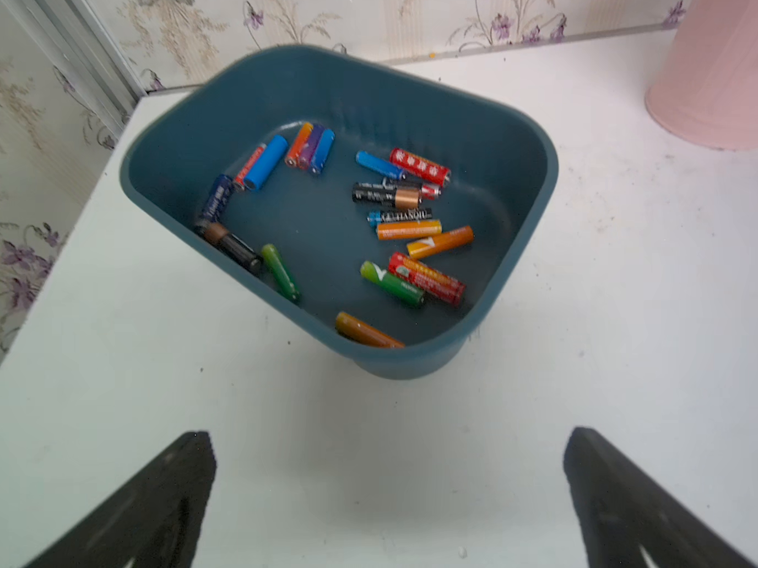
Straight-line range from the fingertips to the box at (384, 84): twenty-three centimetres.
